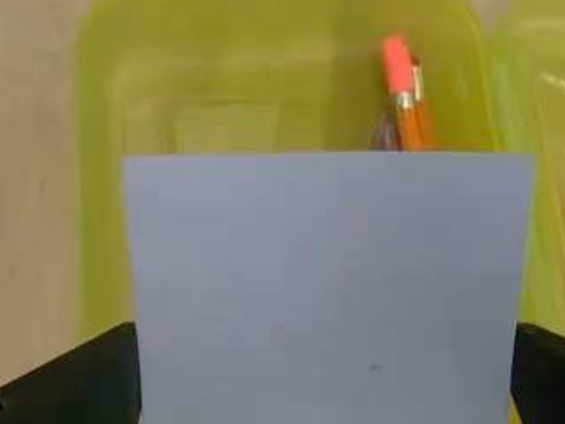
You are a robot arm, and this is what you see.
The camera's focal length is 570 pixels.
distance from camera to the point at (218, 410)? 4.4 inches
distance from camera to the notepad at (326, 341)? 4.4 inches
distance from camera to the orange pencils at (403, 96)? 8.8 inches
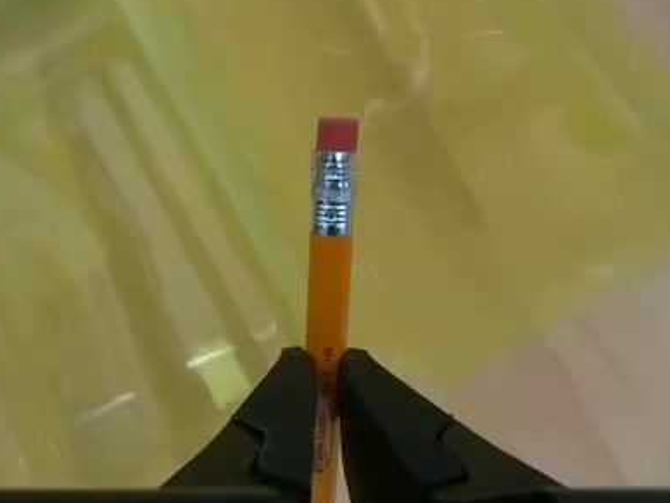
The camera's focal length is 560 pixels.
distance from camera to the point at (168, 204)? 9.1 inches
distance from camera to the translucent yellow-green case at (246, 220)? 9.0 inches
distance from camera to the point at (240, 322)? 8.6 inches
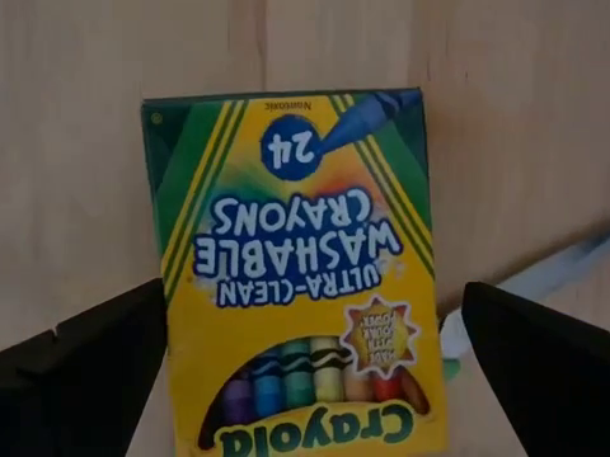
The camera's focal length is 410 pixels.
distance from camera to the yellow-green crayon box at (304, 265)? 4.3 inches
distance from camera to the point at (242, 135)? 4.1 inches
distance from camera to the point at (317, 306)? 4.3 inches
